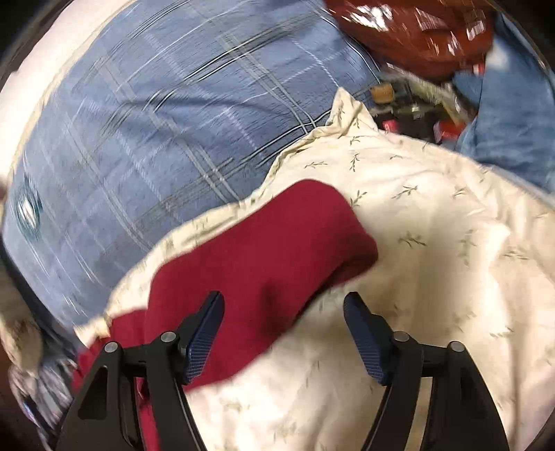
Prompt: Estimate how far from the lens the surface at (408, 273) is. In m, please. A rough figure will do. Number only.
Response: 0.13

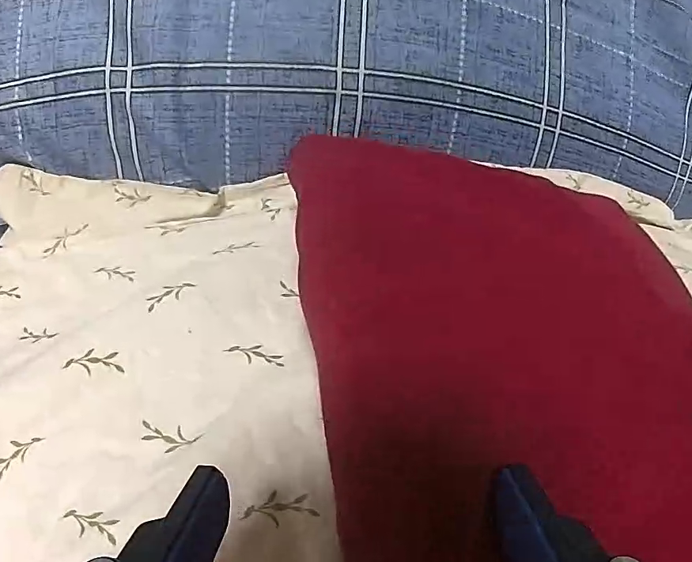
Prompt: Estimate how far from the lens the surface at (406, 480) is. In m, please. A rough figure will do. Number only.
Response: 0.12

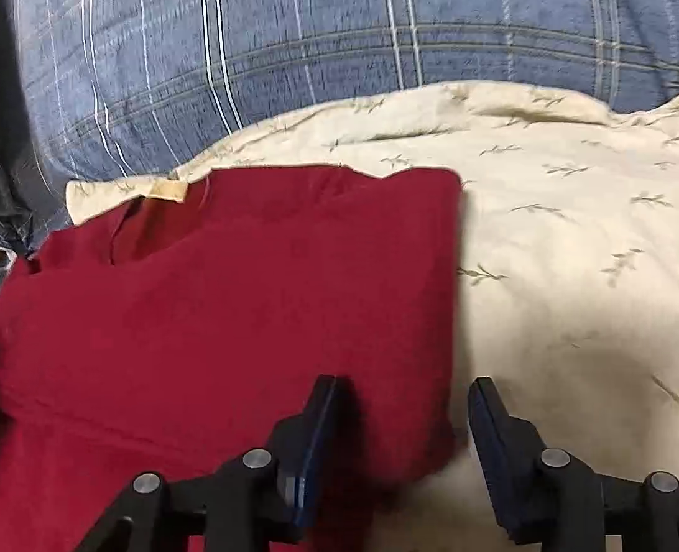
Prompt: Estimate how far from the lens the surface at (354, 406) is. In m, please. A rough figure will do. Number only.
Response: 0.12

